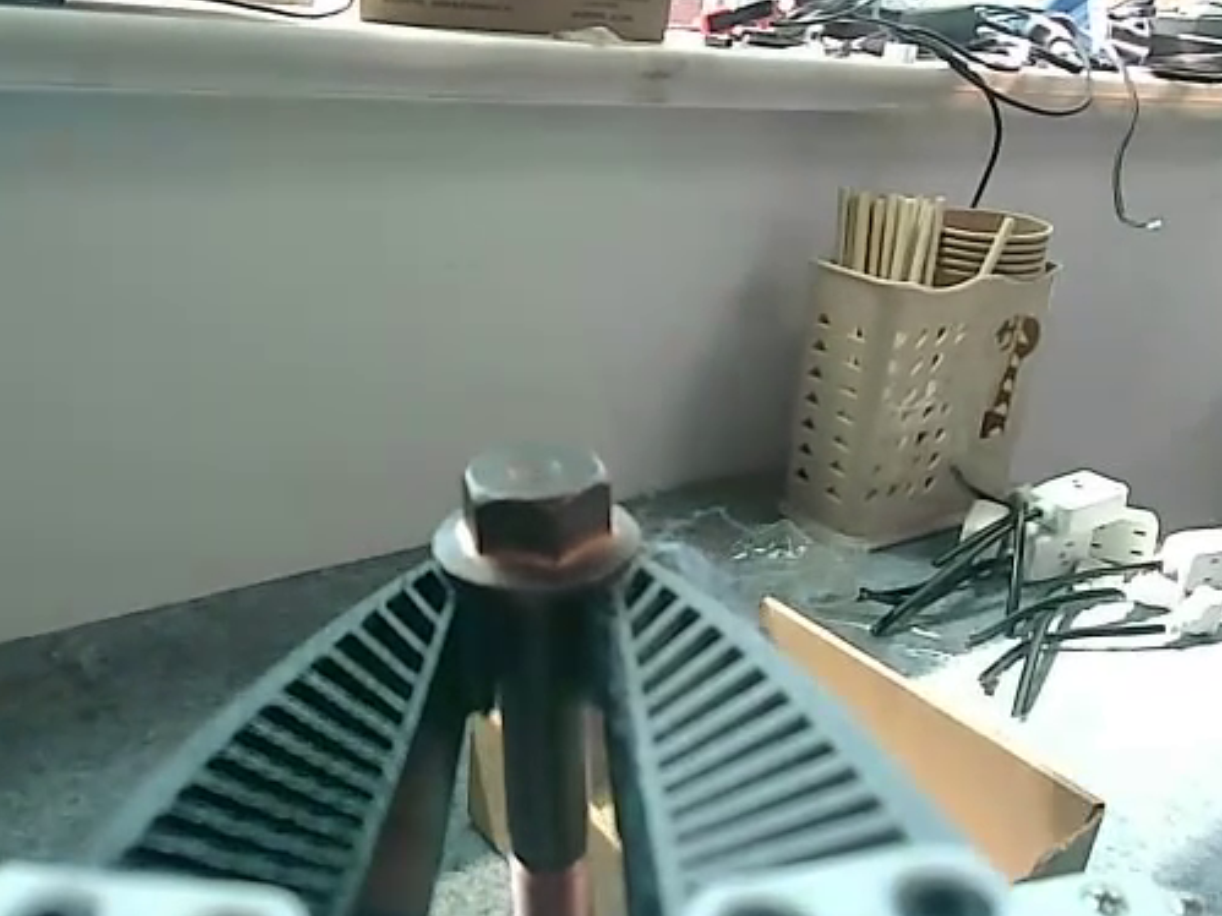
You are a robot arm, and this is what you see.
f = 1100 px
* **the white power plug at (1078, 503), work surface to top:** 3.3 cm
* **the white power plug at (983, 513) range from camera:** 62.8 cm
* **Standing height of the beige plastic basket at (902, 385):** 12.6 cm
